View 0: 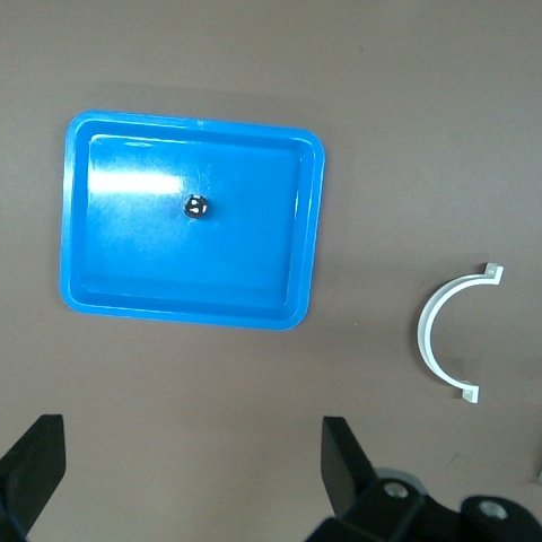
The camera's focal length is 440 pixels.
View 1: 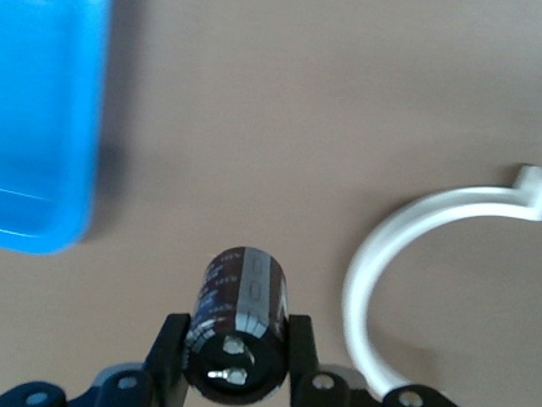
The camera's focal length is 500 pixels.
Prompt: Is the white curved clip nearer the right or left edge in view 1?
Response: right

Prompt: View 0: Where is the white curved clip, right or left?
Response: right

